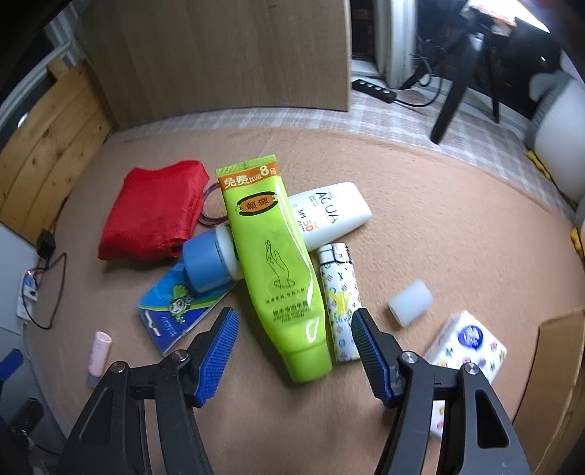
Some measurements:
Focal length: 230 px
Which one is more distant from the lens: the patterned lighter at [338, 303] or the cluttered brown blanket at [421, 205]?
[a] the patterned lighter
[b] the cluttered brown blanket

b

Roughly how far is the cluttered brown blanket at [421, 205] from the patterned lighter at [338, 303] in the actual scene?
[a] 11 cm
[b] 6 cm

a

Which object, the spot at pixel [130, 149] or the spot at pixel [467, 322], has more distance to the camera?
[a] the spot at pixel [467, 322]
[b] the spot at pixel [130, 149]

b

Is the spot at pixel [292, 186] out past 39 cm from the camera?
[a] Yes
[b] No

b

